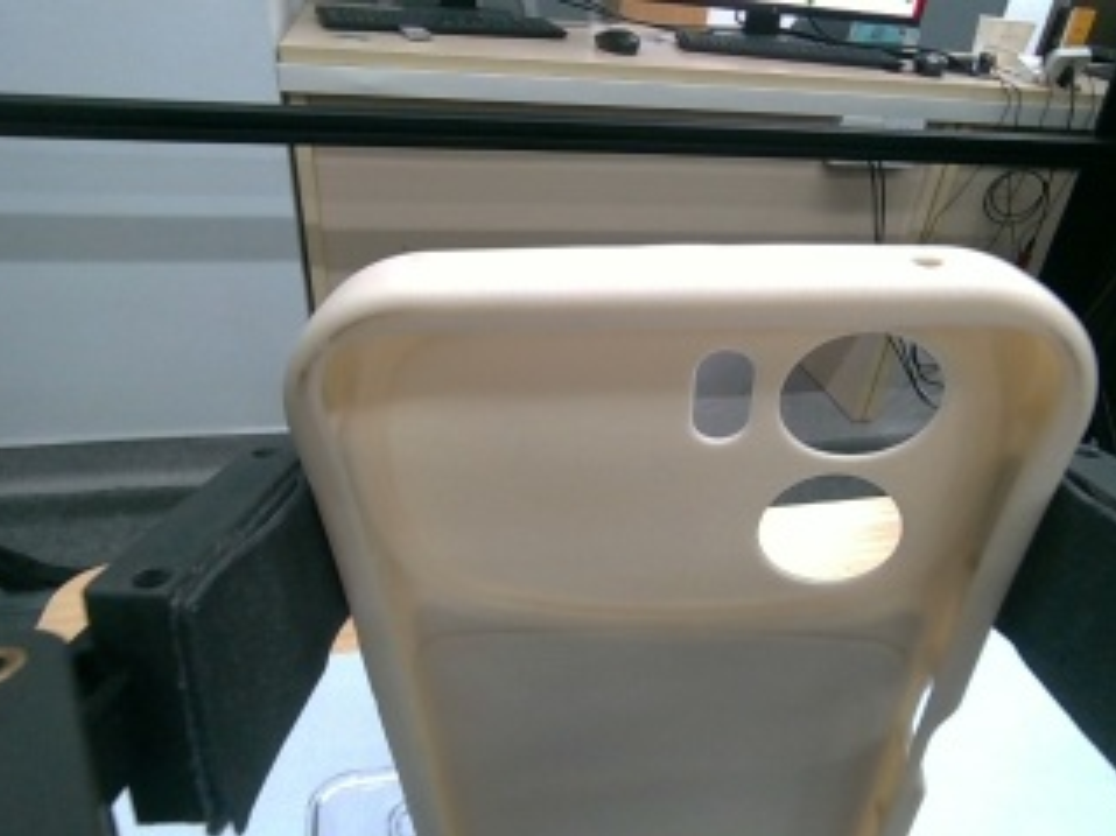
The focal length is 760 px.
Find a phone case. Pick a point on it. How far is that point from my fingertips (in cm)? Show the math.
Where the fingertips would meet: at (651, 469), depth ≈ 11.4 cm
Phone case: at (641, 687), depth ≈ 9.5 cm
Forward = object depth - fingertip depth = 9.5 - 11.4 = -1.9 cm
Right of the fingertips ≈ -0.3 cm
Down from the fingertips ≈ 2.6 cm
Distance = √(forward² + right² + down²) = √((-1.9)² + (-0.3)² + 2.6²) = 3.2 cm
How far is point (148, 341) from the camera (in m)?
1.286
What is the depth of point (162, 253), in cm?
121.3
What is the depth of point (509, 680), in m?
0.095
